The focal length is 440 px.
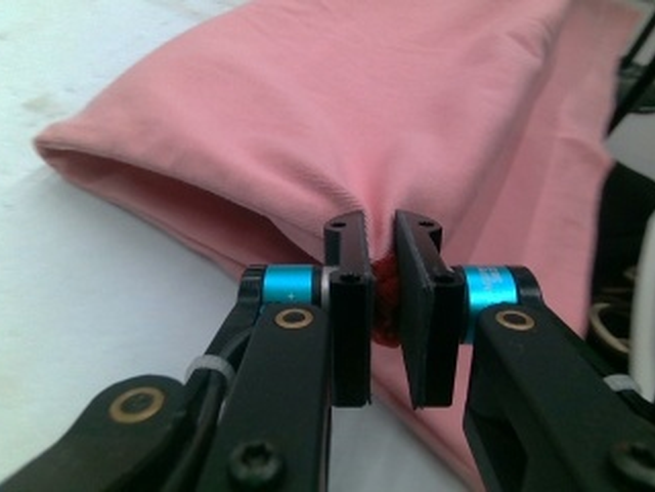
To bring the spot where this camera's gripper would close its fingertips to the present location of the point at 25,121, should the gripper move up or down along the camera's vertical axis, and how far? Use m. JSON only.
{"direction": "up", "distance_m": 0.056}

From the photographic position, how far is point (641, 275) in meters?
0.26

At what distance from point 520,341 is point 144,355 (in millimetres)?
96

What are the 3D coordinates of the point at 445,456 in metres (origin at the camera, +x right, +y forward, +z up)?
(0.031, 0.117, -0.056)

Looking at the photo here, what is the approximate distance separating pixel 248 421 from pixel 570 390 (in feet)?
0.14

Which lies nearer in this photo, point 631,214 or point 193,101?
point 193,101

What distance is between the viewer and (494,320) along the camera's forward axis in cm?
7.2

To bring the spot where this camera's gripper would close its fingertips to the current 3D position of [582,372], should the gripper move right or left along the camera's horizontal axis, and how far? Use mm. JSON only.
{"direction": "right", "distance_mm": 22}

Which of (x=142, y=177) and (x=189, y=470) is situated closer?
(x=189, y=470)

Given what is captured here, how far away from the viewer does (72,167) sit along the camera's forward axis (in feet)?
0.51

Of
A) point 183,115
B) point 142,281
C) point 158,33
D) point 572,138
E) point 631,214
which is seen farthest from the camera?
point 631,214

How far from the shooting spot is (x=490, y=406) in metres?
0.07

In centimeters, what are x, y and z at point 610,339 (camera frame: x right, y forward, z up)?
(15.8, 24.1, -5.2)

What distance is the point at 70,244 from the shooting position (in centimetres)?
14.1

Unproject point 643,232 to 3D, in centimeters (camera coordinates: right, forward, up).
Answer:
(21.8, 29.8, 0.9)

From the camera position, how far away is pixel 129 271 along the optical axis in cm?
13.7

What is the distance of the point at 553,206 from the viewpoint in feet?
0.59

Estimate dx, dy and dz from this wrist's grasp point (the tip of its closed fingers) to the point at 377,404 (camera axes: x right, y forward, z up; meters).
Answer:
(0.000, 0.009, -0.037)

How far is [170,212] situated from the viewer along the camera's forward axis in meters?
0.15

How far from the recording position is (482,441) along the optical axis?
74mm

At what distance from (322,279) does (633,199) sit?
339 mm

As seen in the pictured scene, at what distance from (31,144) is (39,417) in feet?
0.36

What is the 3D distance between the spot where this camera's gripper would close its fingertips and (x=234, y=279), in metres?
0.05

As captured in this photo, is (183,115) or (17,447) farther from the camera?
(183,115)

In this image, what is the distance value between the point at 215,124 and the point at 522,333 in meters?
0.13

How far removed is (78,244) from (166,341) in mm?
47

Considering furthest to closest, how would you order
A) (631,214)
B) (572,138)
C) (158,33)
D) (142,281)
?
(631,214) → (158,33) → (572,138) → (142,281)
